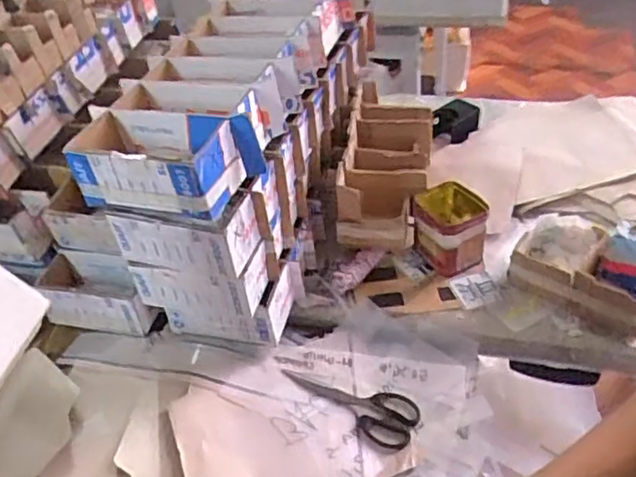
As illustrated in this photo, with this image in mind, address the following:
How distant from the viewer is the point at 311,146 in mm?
879

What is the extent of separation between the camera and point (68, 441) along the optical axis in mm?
743

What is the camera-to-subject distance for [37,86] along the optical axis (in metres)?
0.94

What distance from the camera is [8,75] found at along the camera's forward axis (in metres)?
0.89

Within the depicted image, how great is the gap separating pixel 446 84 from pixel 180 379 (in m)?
1.91

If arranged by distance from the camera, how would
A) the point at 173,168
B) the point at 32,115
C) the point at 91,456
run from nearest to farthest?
the point at 173,168, the point at 91,456, the point at 32,115

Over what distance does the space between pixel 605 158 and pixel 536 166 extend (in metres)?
0.11

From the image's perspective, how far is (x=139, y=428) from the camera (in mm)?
764

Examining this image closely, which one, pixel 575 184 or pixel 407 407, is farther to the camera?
pixel 575 184

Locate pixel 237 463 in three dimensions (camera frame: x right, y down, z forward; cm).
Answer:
(-9.2, 25.8, 72.8)

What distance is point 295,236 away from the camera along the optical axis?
875 mm

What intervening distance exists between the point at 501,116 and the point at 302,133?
1.623 ft

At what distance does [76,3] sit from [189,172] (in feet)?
1.92

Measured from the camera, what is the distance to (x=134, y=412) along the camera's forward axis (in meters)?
0.79

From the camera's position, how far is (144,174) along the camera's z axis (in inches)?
25.16

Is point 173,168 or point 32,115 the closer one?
point 173,168

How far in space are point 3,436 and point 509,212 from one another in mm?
782

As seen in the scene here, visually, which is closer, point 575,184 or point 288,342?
point 288,342

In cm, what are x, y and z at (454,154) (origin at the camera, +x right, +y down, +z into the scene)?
(23.9, -14.8, 109.9)

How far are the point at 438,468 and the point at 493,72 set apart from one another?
229.0 centimetres

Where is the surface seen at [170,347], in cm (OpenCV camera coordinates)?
(-20.0, 14.8, 86.2)

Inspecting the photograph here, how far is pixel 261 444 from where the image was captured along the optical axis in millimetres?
750

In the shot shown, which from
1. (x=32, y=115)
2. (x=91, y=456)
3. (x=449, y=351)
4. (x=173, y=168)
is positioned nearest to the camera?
(x=173, y=168)
